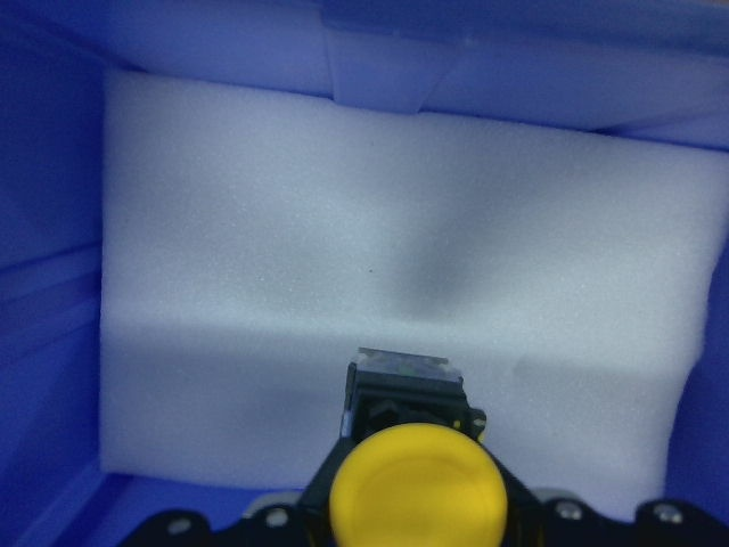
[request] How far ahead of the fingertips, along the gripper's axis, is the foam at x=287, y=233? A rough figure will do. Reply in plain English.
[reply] Counting only the direction the gripper points, the foam at x=287, y=233 is ahead of the jaw tips by 7 centimetres.
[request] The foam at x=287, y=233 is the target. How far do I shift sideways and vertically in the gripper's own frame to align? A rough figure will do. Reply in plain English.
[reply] To line the gripper up with the foam at x=287, y=233 in its own frame, it should move 5 centimetres to the left and 7 centimetres up.
